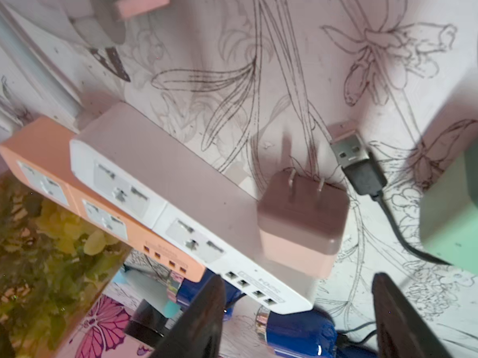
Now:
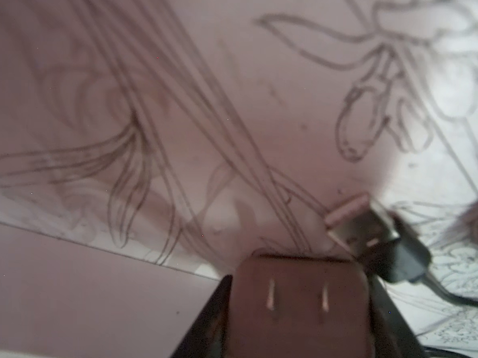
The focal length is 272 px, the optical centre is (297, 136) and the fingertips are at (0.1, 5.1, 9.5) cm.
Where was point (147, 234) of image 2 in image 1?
[224, 141]
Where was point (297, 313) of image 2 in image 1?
[303, 201]
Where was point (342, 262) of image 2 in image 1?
[338, 188]
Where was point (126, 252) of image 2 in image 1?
[204, 155]
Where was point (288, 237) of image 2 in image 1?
[307, 160]
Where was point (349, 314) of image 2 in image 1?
[332, 209]
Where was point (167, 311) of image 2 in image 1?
[219, 200]
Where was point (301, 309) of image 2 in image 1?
[306, 200]
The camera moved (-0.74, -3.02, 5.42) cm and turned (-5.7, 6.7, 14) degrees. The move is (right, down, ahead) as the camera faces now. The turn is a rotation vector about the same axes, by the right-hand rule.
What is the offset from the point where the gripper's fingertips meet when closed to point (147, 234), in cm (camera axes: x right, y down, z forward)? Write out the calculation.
Match in image 1: (224, 141)
Lens distortion: small
Corrected for the turn = (224, 141) rotated by (5.7, -6.7, -14) degrees = (189, 136)
Disparity in y = 136 − 234 = -98 px
Pixels from centre = 136 − 136 = 0 px
Depth = (focal length × move down − pixels from centre × move ahead) ÷ disparity = (272 × (-3.02) − 0 × 5.42) ÷ (-98) = (-821.44 − 0) ÷ (-98) = -821.44 ÷ (-98) = 8.4 cm
Right of the camera ≈ -4.6 cm
Down from the camera ≈ 2.8 cm
From the fingertips = (right, down, depth) − fingertips = (-4.6, 2.8, 8.4) − (0.1, 5.1, 9.5) = (-4.7, -2.3, -1.1) cm
If I closed now, would that point be between the fingertips? no
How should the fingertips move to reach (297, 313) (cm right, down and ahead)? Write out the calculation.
Match in image 1: (303, 201)
Lens distortion: small
Corrected for the turn = (303, 201) rotated by (5.7, -6.7, -14) degrees = (284, 174)
Disparity in y = 174 − 313 = -139 px
Pixels from centre = 174 − 136 = 38 px
Depth = (focal length × move down − pixels from centre × move ahead) ÷ disparity = (272 × (-3.02) − 38 × 5.42) ÷ (-139) = (-821.44 − 205.96) ÷ (-139) = -1027.4 ÷ (-139) = 7.4 cm
Right of the camera ≈ 0.0 cm
Down from the camera ≈ 4.5 cm
From the fingertips = (right, down, depth) − fingertips = (0.0, 4.5, 7.4) − (0.1, 5.1, 9.5) = (-0.1, -0.6, -2.1) cm
If I closed now, would that point be between the fingertips? maybe
